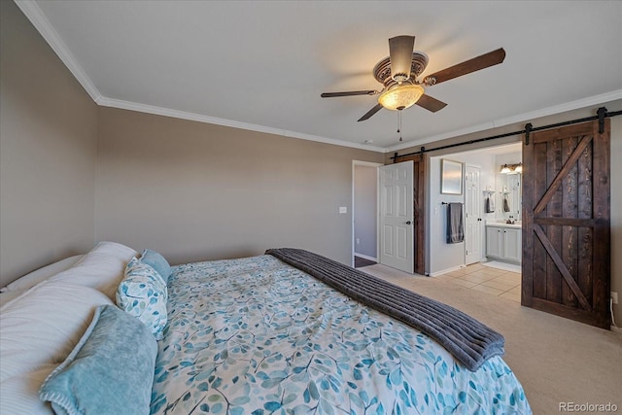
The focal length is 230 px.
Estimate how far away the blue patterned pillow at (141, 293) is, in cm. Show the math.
Endpoints: (134, 257), (159, 340)
True span ≈ 41.5 cm
Span in the image = √((159 − 134)² + (340 − 257)²) = 87 px
Depth = focal length × true span / span in the image = 230 × 41.5 / 87 = 109.7 cm
